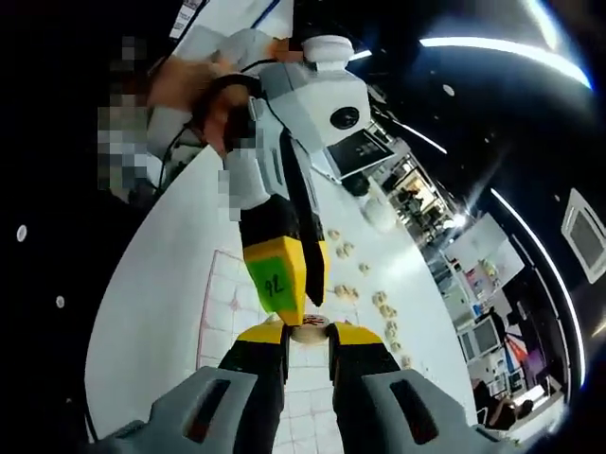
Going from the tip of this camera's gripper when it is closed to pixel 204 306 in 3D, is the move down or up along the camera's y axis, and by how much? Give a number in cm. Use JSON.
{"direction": "down", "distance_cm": 2.2}

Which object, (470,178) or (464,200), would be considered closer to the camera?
(470,178)

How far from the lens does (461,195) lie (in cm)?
401.8

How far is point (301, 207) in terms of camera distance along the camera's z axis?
0.152 meters

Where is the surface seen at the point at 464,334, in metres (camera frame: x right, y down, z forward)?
(1.950, 1.340, 1.667)

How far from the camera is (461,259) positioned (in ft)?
11.366

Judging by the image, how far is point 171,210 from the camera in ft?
0.669

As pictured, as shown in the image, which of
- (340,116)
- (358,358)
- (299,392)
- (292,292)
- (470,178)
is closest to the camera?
(358,358)

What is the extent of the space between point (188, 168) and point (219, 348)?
263 mm

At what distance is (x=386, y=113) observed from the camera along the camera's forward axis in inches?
189.49

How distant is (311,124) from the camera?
0.428 feet

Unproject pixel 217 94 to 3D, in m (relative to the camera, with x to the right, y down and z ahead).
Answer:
(-0.075, -0.109, 0.123)

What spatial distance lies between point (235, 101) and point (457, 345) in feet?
3.527

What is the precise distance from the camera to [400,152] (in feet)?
15.843

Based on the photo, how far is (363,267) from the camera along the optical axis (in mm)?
428

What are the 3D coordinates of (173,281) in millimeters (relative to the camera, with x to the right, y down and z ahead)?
(-133, 52, 158)

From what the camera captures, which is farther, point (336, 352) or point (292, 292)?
point (292, 292)

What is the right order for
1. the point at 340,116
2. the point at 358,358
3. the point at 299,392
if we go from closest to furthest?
the point at 358,358
the point at 340,116
the point at 299,392

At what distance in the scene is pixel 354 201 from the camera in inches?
29.38

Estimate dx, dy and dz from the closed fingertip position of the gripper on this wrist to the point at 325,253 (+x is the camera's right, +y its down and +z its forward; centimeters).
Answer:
(0.1, -3.6, 2.4)

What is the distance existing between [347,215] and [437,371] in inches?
21.91

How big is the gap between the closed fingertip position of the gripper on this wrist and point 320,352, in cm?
13.5

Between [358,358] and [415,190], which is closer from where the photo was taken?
[358,358]

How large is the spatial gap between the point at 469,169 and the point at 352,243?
4830 millimetres

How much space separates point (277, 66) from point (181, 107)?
4.22 inches

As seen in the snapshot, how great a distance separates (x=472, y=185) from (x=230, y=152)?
18.044ft

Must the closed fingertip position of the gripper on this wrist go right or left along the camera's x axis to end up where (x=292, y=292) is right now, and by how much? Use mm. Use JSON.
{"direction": "left", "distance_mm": 20}
